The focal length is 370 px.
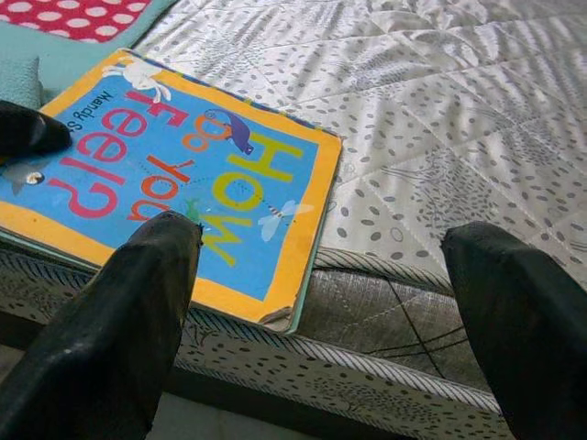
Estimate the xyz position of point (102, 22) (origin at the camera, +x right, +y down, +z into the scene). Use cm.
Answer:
(-18.4, -18.6, 35.6)

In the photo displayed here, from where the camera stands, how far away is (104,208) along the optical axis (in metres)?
0.204

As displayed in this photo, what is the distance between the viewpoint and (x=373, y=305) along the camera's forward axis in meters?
0.227

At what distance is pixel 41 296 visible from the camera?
0.299m

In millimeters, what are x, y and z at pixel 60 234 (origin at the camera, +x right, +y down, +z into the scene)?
(-121, 9, 191)

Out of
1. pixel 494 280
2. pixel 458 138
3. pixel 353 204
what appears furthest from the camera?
pixel 458 138

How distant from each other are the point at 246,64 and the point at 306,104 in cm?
7.8

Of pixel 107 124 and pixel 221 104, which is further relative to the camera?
pixel 221 104

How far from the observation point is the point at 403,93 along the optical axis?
0.363 meters

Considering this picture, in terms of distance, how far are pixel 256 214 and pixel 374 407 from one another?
0.195 meters

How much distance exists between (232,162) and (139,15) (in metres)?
0.238

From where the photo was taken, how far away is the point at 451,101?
14.49 inches

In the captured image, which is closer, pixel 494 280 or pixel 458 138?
pixel 494 280

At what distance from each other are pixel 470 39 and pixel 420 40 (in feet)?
0.266

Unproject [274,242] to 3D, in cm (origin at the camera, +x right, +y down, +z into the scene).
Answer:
(-1.2, 1.5, 22.2)

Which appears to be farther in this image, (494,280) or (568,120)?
(568,120)

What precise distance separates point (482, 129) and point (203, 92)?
0.826 feet

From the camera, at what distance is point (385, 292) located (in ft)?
0.738

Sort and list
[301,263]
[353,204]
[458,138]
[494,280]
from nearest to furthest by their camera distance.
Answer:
1. [494,280]
2. [301,263]
3. [353,204]
4. [458,138]

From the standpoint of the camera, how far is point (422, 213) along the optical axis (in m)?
0.262

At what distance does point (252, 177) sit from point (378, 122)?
138mm

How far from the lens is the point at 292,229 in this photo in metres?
0.230

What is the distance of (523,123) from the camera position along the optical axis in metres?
0.364
